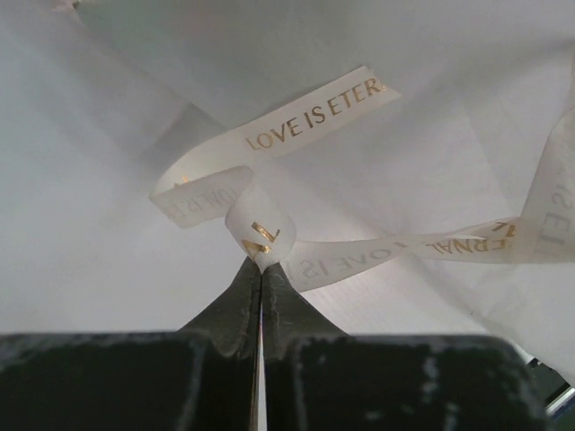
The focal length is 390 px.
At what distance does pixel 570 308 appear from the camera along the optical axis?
31.4 cm

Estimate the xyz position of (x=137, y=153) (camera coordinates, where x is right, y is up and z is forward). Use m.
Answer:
(-0.101, 0.041, 0.253)

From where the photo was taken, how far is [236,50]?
0.825 ft

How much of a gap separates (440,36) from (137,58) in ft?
0.688

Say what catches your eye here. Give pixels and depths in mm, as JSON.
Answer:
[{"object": "creased white paper", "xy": [423, 54], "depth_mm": 280}, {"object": "cream ribbon", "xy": [314, 117], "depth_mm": 272}]

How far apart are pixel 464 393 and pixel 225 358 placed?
0.93 inches

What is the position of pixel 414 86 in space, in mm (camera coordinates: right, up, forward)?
(91, 93, 283)

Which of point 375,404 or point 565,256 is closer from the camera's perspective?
point 375,404

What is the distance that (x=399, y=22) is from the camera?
27.1cm

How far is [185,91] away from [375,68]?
13.3cm

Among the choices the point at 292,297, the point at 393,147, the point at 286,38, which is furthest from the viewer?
the point at 393,147

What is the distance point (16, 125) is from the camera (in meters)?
0.233

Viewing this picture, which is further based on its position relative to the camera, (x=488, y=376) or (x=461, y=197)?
(x=461, y=197)

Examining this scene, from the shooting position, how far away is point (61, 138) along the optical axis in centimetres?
24.0

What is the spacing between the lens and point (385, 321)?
1.042 feet

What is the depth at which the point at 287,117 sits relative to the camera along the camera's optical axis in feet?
0.877

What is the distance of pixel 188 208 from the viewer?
0.261 meters
